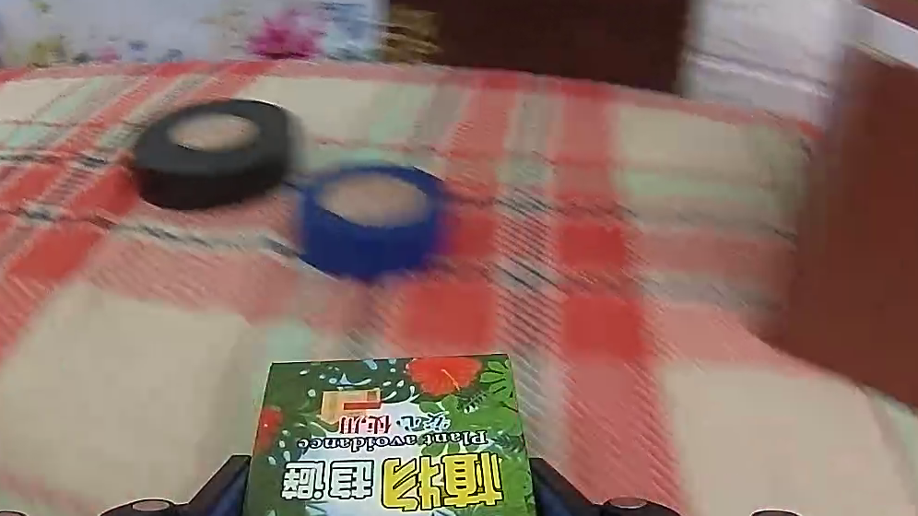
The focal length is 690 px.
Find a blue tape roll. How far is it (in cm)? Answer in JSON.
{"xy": [335, 244], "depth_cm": 23.0}
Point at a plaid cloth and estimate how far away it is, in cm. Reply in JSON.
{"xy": [95, 340], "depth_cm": 20.0}
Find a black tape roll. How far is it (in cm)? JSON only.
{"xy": [197, 157], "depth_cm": 26.9}
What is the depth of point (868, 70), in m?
0.138
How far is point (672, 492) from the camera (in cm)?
15.9
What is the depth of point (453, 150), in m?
0.307
